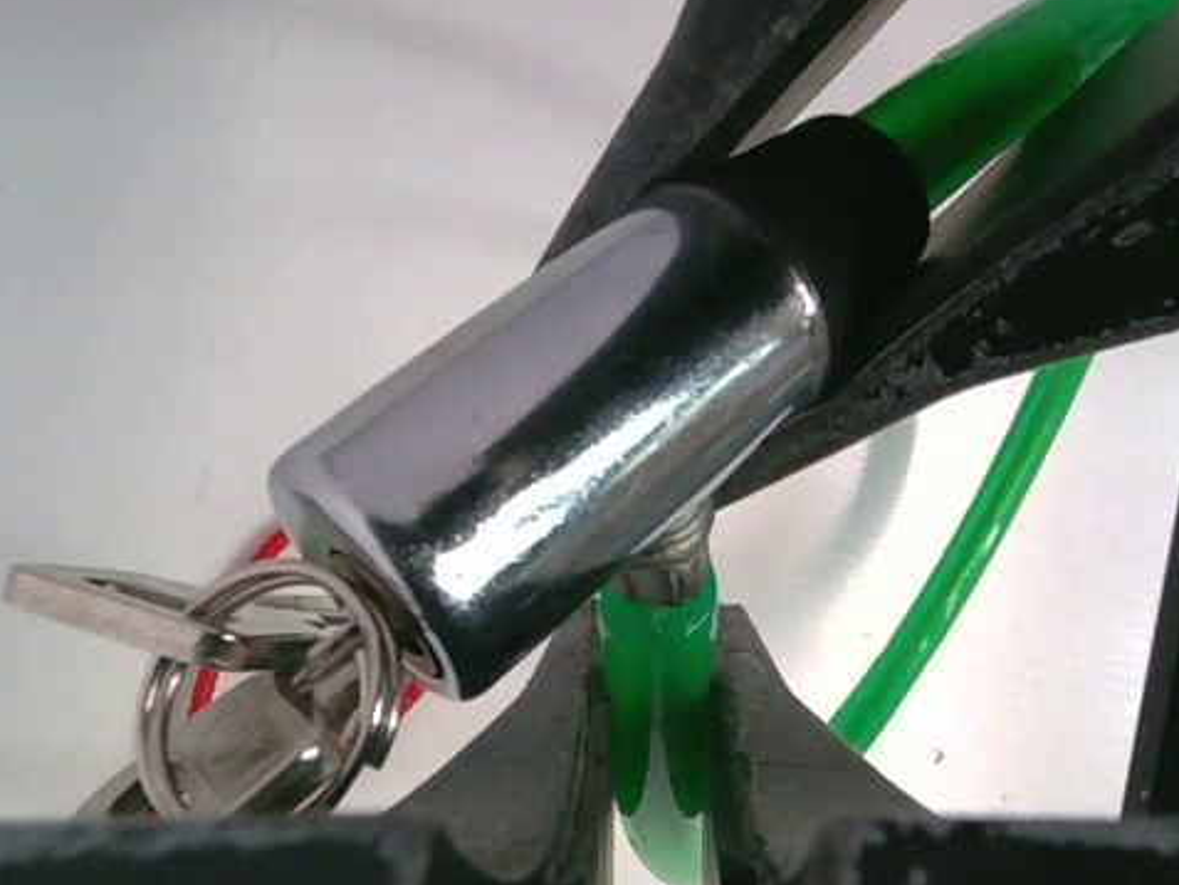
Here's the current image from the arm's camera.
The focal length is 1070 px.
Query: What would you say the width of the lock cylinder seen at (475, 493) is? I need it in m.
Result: 0.021 m
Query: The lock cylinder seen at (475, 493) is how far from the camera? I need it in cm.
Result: 7.1 cm
